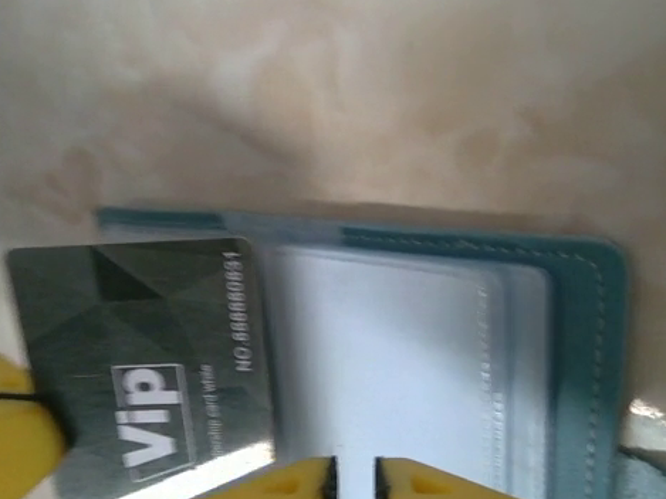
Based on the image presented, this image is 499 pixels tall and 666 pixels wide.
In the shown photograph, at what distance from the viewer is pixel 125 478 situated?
0.446 feet

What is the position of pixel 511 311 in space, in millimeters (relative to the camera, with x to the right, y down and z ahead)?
(34, 12, 103)

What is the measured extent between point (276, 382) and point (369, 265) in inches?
1.82

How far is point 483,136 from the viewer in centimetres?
10.1

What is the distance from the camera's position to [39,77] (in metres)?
0.196

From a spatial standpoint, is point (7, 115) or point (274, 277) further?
point (7, 115)

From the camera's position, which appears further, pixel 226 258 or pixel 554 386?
pixel 226 258

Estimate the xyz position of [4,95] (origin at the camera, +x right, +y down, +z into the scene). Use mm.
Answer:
(-124, -58, 217)

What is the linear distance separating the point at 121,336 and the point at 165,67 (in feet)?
0.240

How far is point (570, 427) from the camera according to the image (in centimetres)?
10.1

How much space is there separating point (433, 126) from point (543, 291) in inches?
1.46

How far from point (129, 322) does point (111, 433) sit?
0.030 m

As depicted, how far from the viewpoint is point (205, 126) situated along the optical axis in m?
0.149

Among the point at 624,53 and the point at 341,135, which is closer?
the point at 624,53

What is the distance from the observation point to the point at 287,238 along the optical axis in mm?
138

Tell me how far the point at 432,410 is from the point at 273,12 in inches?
3.70

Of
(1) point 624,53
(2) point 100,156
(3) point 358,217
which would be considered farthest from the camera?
(2) point 100,156

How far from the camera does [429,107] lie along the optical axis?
0.107m

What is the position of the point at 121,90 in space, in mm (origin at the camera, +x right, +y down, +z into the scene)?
(-62, -47, 168)

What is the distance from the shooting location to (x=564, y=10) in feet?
0.287

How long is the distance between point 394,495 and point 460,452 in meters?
0.050

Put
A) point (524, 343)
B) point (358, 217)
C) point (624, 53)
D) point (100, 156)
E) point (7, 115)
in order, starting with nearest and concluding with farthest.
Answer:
point (624, 53) → point (524, 343) → point (358, 217) → point (100, 156) → point (7, 115)

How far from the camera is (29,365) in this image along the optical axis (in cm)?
12.8
